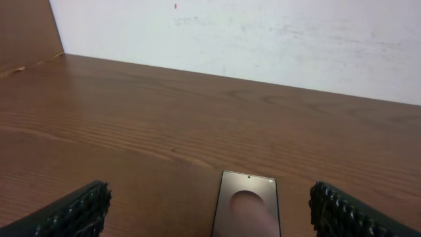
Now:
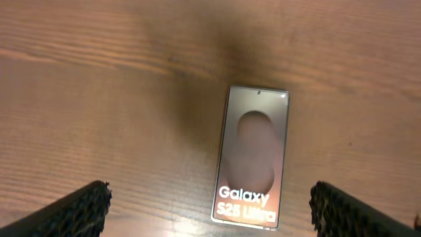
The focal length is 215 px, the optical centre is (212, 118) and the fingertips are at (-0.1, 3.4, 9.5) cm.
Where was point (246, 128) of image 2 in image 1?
[238, 204]
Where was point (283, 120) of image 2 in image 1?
[273, 198]
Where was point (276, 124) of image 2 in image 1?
[267, 202]
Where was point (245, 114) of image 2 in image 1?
[236, 192]
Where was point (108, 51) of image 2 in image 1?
[122, 140]
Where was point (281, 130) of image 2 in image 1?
[273, 207]
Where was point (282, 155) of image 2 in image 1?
[278, 229]
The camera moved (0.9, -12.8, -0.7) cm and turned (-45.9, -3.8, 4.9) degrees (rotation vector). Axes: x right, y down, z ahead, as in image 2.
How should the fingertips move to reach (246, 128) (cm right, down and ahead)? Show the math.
In image 1: (238, 204)
Lens distortion: small
Without the rotation = (238, 204) rotated by (45.9, 3.8, -4.9) degrees = (254, 18)
Disparity in y = 18 - 128 = -110 px
Pixels from centre = 18 - 118 = -100 px
Depth = (focal length * move down - pixels from centre * move ahead) / disparity = (215 * (-12.8) - (-100) * (-0.7)) / (-110) = (-2752 - 70) / (-110) = -2822 / (-110) = 25.7 cm
Right of the camera = (x - centre x) * depth / focal length = (246 - 212) * 25.7 / 215 = 4.1 cm
Down from the camera = (y - centre y) * depth / focal length = (128 - 118) * 25.7 / 215 = 1.2 cm
Offset = (right, down, depth) - fingertips = (4.1, 1.2, 25.7) - (-0.1, 3.4, 9.5) = (4.2, -2.2, 16.2) cm
Between the fingers? no
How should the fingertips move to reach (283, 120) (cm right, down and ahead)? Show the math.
In image 1: (273, 198)
Lens distortion: small
Without the rotation = (273, 198) rotated by (45.9, 3.8, -4.9) degrees = (292, 8)
Disparity in y = 8 - 120 = -112 px
Pixels from centre = 8 - 118 = -110 px
Depth = (focal length * move down - pixels from centre * move ahead) / disparity = (215 * (-12.8) - (-110) * (-0.7)) / (-112) = (-2752 - 77) / (-112) = -2829 / (-112) = 25.3 cm
Right of the camera = (x - centre x) * depth / focal length = (283 - 212) * 25.3 / 215 = 8.4 cm
Down from the camera = (y - centre y) * depth / focal length = (120 - 118) * 25.3 / 215 = 0.2 cm
Offset = (right, down, depth) - fingertips = (8.4, 0.2, 25.3) - (-0.1, 3.4, 9.5) = (8.5, -3.2, 15.8) cm
Between the fingers? no
